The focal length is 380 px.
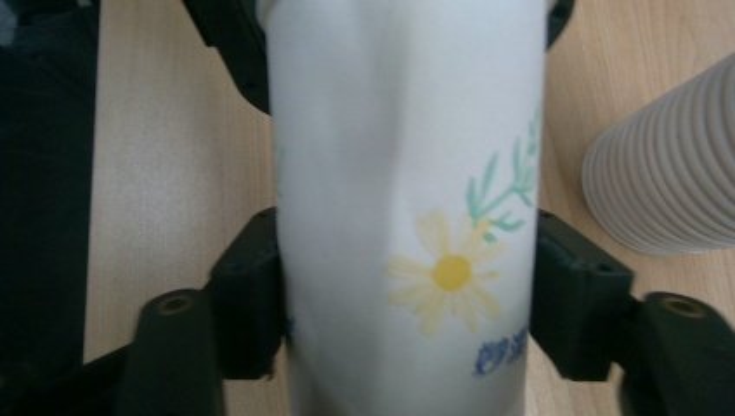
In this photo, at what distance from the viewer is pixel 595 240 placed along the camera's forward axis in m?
0.19

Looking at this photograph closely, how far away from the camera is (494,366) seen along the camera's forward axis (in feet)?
0.23

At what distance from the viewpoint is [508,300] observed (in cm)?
6.8

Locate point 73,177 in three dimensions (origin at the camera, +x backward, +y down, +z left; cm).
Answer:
(-23.7, -1.9, 18.6)

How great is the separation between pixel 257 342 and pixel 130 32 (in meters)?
0.20

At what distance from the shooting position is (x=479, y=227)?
0.205 ft

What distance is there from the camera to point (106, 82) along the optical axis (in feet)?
0.62

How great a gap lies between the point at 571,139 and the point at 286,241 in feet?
0.61

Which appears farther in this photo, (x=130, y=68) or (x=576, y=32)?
(x=576, y=32)

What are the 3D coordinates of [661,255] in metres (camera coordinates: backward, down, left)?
(-0.186, 0.024, -0.146)

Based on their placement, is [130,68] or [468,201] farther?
[130,68]

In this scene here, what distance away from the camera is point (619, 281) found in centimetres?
6.6

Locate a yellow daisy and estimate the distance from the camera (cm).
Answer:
(446, 279), 6.3 cm

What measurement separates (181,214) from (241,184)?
3.1 cm

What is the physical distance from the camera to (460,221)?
0.06 meters

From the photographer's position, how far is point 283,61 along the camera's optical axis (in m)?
0.06

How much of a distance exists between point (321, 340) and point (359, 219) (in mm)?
25

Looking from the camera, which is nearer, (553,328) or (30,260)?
(553,328)
